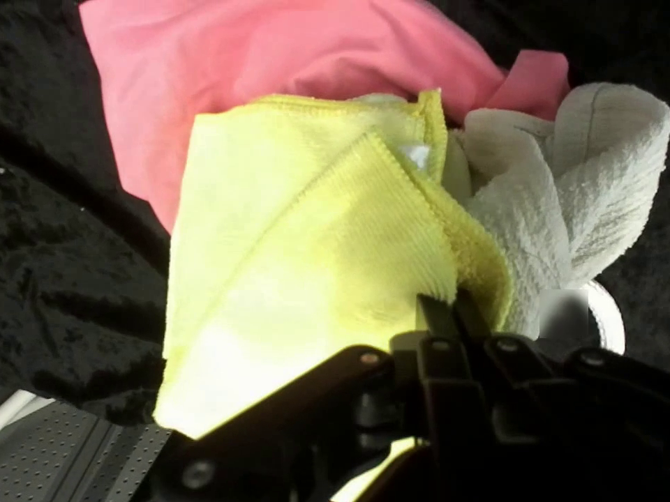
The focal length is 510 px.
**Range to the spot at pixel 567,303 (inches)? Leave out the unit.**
12.3

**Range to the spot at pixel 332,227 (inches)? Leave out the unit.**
7.0

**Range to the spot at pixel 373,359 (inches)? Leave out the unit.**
4.7

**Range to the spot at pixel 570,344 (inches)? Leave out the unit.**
12.8

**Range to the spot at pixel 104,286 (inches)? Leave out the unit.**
15.4

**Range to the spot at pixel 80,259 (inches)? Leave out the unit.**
15.2

